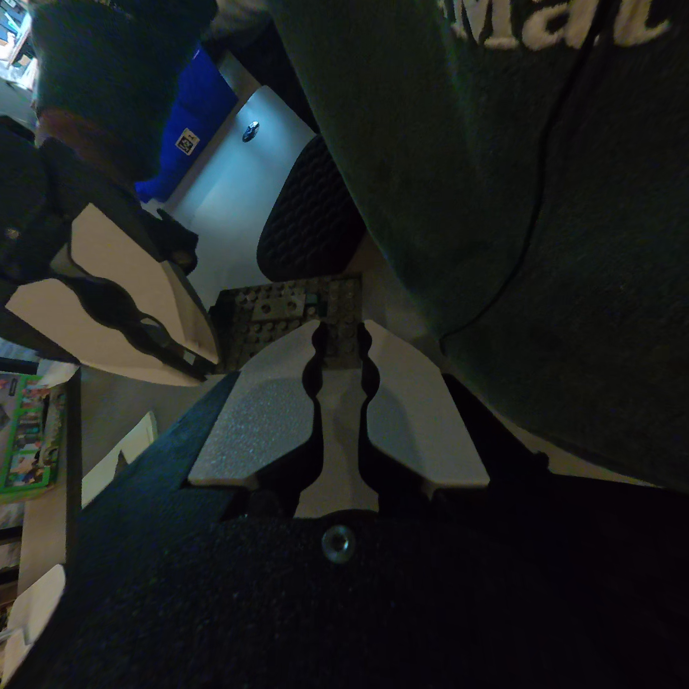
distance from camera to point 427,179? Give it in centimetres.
about 11.2 cm

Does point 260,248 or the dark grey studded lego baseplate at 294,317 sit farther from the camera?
point 260,248

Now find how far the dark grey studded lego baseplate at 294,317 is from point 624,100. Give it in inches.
about 5.1 in

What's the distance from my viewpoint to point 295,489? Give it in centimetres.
about 7.3 cm

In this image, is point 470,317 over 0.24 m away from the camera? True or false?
false

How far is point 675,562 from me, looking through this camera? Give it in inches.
about 5.0 in

